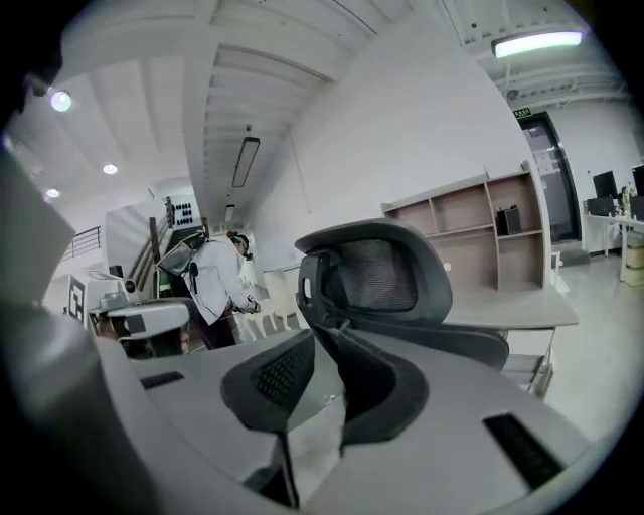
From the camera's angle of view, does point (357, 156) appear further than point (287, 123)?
No

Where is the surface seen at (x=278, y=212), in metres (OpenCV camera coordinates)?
(-0.805, -0.734, 2.486)

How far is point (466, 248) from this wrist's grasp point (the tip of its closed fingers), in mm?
1048

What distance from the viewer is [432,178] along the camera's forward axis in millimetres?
784

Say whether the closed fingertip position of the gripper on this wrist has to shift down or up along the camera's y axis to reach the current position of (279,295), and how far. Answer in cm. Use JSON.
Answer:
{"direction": "down", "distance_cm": 49.7}

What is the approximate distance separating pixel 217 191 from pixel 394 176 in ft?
11.320

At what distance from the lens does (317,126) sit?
1.366 meters

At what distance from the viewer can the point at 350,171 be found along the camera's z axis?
123.9cm

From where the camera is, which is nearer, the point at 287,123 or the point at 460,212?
the point at 460,212

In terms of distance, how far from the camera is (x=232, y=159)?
79.55 inches

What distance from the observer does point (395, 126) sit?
831 mm

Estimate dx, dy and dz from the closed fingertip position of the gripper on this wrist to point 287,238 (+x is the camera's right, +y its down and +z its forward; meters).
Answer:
(-0.614, -0.326, 2.324)

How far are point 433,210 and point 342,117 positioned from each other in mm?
1178

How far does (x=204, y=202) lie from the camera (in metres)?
2.624

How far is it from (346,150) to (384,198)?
0.591 metres

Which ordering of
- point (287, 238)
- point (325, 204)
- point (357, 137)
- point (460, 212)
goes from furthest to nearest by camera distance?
point (287, 238), point (325, 204), point (357, 137), point (460, 212)

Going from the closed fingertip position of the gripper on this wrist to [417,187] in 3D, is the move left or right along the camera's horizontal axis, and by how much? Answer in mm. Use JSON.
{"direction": "right", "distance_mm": 619}

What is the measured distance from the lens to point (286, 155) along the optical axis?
1.938 m

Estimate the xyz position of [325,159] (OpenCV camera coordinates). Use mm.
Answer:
(2, -995, 1418)

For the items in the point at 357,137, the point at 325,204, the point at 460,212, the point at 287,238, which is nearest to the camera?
the point at 460,212

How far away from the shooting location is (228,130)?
1.432 metres

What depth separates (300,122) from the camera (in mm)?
1544

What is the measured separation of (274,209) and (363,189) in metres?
1.888

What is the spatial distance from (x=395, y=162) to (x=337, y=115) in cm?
81.0

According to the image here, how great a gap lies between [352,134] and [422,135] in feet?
1.988

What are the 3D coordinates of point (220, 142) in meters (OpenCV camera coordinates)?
(-1.448, -1.574, 1.570)

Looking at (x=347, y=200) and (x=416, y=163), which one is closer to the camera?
(x=416, y=163)
